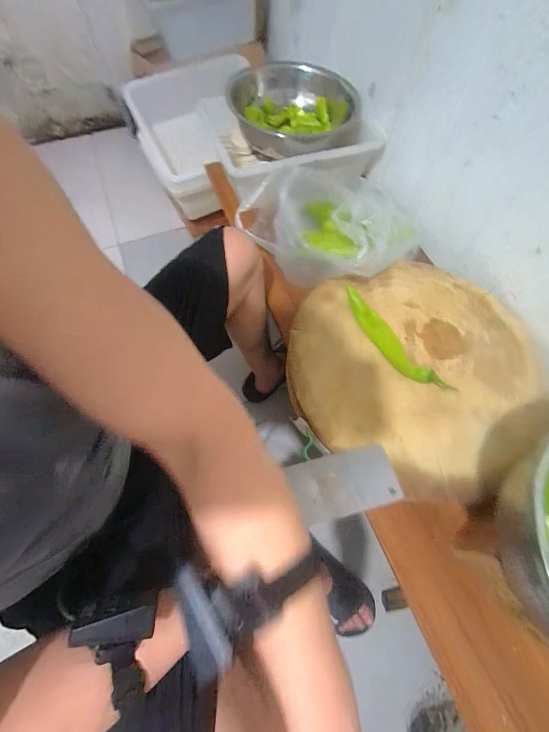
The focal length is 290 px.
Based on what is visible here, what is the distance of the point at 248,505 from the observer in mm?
218

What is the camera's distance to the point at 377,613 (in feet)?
2.155

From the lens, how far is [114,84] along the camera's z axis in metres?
1.100

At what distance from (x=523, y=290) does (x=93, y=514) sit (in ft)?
2.560

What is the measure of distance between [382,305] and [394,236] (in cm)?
17.4

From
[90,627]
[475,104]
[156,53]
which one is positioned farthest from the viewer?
[156,53]

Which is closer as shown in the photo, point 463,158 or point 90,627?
point 90,627

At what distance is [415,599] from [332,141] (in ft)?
3.083

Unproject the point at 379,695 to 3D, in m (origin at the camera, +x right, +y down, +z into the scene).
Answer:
(0.218, 0.683, 0.604)

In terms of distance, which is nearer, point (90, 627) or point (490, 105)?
point (90, 627)

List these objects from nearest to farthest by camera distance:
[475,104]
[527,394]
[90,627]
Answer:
1. [90,627]
2. [527,394]
3. [475,104]

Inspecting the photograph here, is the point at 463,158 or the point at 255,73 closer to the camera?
the point at 463,158

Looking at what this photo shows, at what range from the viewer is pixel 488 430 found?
47.6 centimetres

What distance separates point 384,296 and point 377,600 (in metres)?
0.683

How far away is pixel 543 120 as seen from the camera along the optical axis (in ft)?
1.486

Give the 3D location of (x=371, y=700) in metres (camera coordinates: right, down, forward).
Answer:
(0.200, 0.692, 0.602)

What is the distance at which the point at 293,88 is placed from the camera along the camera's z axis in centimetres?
79.4

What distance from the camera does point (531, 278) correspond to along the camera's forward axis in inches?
21.35

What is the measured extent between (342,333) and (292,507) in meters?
0.383

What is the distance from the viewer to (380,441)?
46.4 cm

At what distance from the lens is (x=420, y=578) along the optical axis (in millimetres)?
446

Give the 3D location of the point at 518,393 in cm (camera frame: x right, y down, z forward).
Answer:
(42.1, 4.7, 50.2)

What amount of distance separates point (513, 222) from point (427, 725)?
3.279 ft
